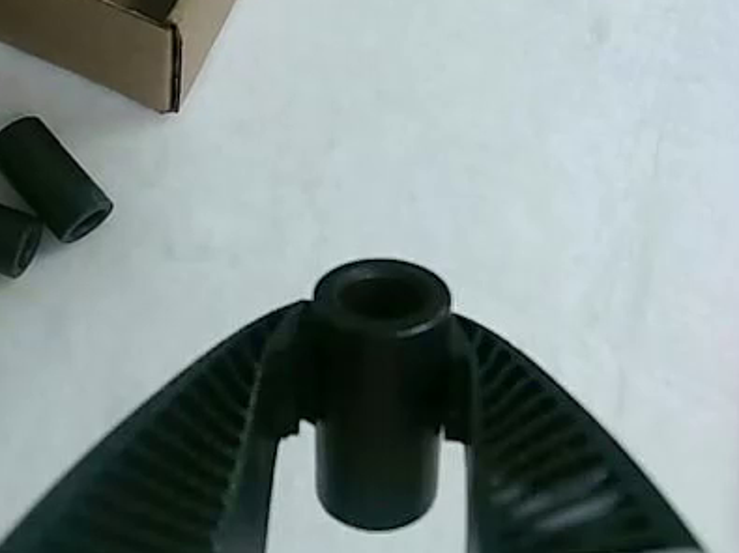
Under 20 cm from the camera, pixel [53, 124]? True or false?
Answer:
false
Which is farther out, pixel [253, 445] or the sleeve seen at [384, 410]? Answer in a sentence.
Answer:
The sleeve seen at [384, 410] is farther.
How far from the camera would you say pixel [217, 307] is? Answer in a sentence.
Answer:
It's roughly 25.2 cm from the lens.
For this image, determine the depth of pixel [77, 380]. Tell me briefly.
Answer:
Maybe 23.9 cm.
Now find how far pixel [217, 307] is from the sleeve seen at [384, 410]. Tell me briefly.
Answer:
Straight line: 13.6 cm.
Say the depth of pixel [420, 400]. Tell me briefly.
Answer:
Roughly 12.5 cm from the viewpoint.
